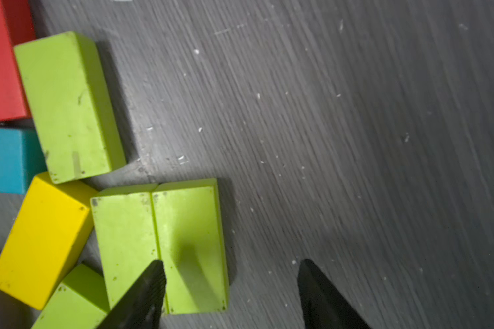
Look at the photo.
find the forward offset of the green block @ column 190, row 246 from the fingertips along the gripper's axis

0.4 in.

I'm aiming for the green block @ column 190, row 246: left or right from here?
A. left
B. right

A. left

